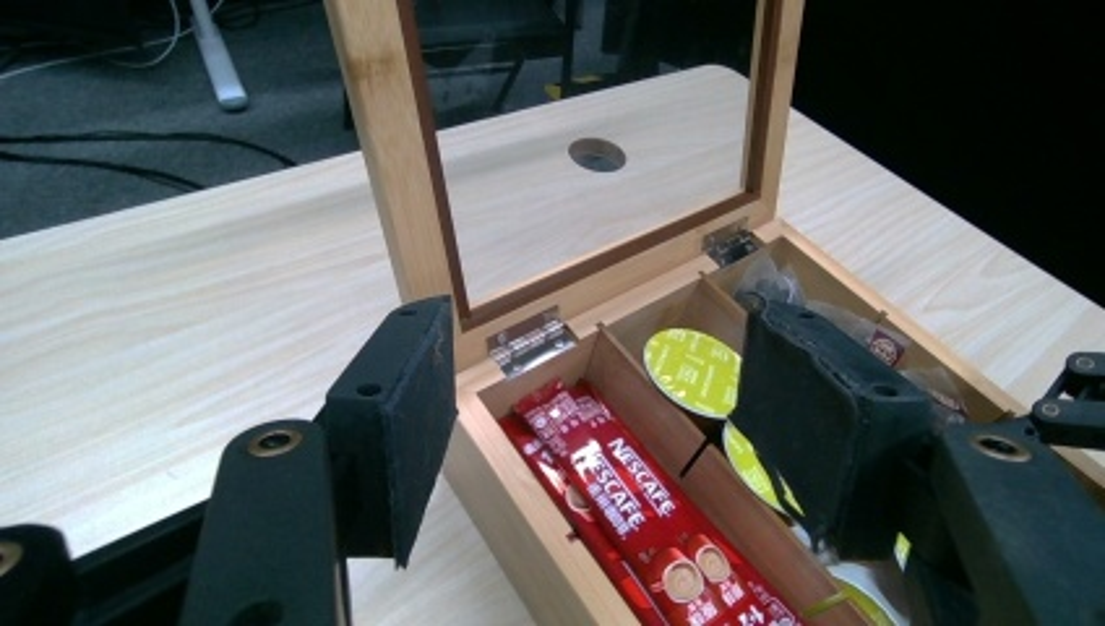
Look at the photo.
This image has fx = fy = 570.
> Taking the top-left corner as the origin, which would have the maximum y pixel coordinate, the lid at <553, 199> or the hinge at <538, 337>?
the hinge
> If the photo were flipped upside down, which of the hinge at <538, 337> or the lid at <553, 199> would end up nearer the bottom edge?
the lid
